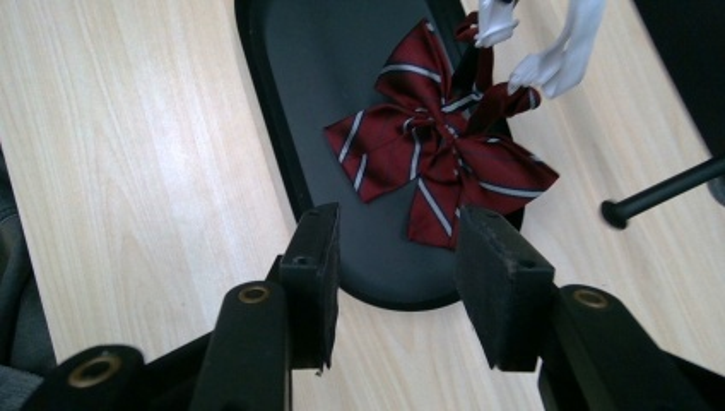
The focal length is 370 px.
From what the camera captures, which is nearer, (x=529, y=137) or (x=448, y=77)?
(x=448, y=77)

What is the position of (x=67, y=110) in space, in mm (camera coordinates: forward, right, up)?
(279, -223, 72)

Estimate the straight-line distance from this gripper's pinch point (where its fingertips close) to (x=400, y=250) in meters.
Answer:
0.161

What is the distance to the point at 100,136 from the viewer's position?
27.8 cm

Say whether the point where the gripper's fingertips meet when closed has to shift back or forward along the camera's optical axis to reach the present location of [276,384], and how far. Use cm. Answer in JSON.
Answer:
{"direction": "back", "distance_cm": 6.3}

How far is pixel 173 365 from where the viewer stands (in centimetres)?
6.2

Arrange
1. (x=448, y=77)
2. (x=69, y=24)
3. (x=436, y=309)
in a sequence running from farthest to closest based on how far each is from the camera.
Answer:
(x=69, y=24) → (x=436, y=309) → (x=448, y=77)

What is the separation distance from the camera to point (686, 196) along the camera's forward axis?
279mm

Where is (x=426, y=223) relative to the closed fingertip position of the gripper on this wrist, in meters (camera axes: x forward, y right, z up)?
(0.154, 0.037, -0.007)

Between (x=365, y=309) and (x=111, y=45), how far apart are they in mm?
279

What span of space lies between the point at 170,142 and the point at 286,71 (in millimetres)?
103

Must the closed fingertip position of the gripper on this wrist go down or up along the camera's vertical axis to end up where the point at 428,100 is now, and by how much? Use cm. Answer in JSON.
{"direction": "up", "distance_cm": 7.3}

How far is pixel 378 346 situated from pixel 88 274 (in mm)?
216

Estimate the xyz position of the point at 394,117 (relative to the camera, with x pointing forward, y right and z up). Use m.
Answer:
(0.269, 0.023, 0.063)

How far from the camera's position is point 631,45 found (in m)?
0.290

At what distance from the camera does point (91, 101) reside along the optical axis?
0.280m

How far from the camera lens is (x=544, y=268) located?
0.068 m

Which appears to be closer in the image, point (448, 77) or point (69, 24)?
point (448, 77)

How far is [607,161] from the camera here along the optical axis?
0.281 metres

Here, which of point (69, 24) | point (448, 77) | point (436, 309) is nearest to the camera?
point (448, 77)

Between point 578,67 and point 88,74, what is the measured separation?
1.079ft

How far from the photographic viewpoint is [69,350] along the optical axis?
0.855 feet

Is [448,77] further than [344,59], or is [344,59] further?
[344,59]

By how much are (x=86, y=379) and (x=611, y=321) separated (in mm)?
80

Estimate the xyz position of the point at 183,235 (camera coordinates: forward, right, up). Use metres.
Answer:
(0.271, -0.130, -0.022)

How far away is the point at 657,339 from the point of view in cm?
26.9

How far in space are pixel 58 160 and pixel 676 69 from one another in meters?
0.477
